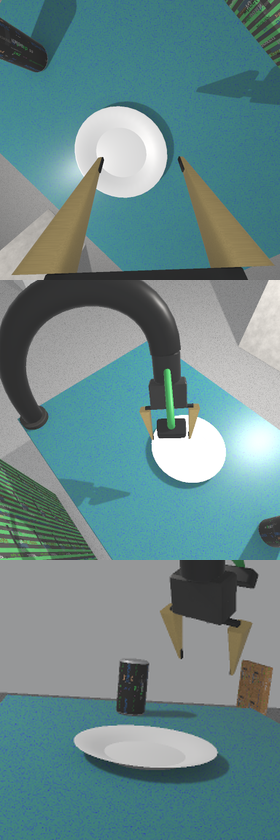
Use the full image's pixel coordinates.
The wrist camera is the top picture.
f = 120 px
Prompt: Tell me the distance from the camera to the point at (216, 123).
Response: About 10 in.

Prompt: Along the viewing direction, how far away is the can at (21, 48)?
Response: Around 9 in.

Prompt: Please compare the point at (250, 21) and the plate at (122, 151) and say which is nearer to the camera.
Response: The nearer one is the plate at (122, 151).

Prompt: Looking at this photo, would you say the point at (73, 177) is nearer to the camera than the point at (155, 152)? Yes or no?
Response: No

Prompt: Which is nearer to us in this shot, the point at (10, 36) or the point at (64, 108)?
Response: Closer: the point at (10, 36)

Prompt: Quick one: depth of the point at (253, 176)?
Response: 11 in or so.

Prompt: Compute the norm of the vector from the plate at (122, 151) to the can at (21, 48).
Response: I get 11 in.

